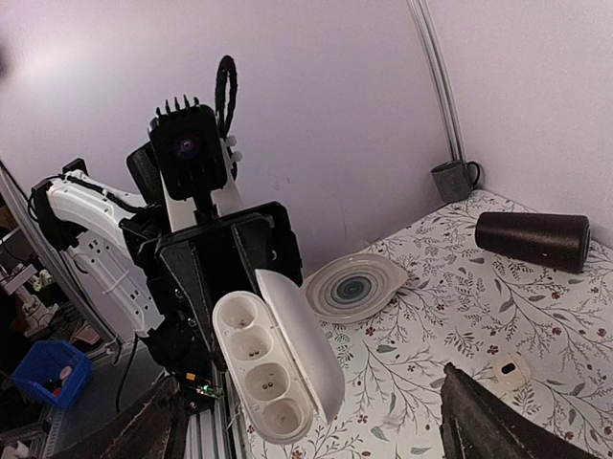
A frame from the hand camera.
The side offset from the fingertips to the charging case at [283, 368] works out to 1.0 centimetres left.
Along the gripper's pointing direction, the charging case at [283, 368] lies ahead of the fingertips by 1.4 centimetres.
